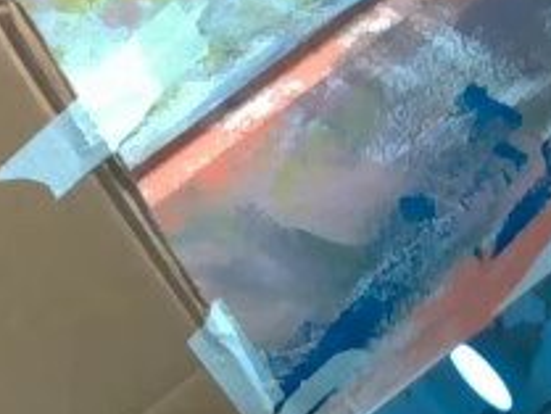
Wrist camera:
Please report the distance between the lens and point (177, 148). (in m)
0.602 m
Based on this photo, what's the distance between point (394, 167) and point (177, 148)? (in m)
0.222 m
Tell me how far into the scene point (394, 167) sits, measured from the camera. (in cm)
75.0 cm
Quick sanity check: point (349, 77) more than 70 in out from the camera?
no
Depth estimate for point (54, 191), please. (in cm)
54.8 cm
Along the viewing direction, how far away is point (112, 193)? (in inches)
22.8 in
